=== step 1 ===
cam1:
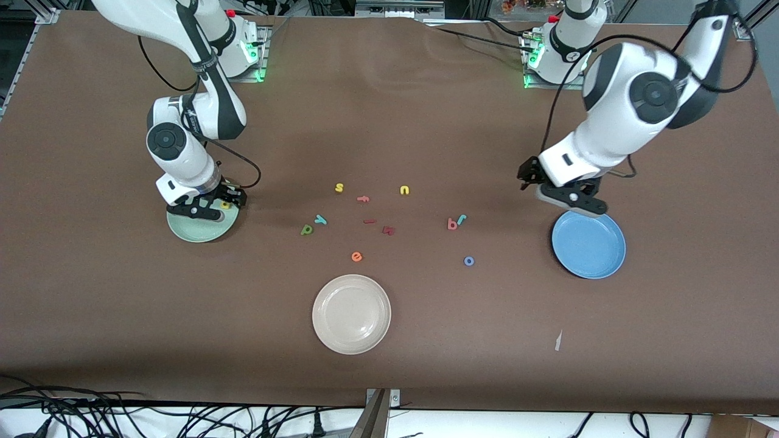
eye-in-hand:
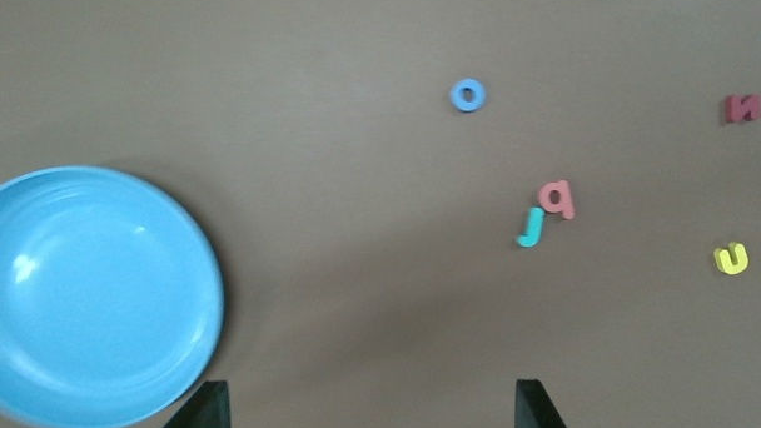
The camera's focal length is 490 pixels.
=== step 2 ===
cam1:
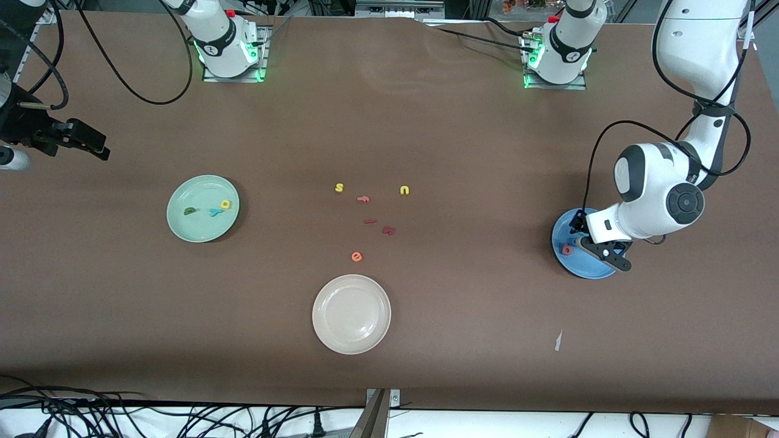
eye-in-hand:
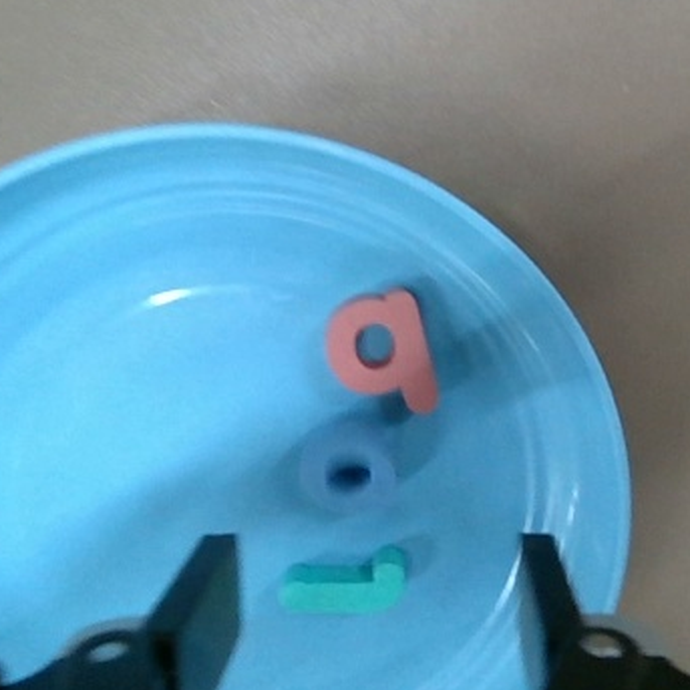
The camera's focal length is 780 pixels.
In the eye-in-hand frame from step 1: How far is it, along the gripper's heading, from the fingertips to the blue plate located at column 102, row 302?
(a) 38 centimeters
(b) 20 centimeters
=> b
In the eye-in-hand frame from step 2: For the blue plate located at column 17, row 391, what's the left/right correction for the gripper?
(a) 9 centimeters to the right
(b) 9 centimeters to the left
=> b
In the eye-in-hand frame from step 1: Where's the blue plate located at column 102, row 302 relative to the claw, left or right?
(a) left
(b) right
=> a
